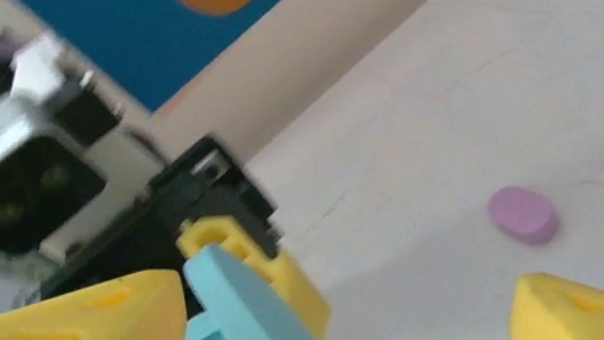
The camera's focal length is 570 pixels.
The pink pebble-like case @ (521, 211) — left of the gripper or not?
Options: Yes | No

No

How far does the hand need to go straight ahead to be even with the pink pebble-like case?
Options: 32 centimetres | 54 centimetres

32 centimetres

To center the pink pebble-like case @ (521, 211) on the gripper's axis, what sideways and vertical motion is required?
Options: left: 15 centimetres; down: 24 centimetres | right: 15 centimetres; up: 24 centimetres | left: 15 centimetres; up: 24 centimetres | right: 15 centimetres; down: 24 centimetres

right: 15 centimetres; down: 24 centimetres

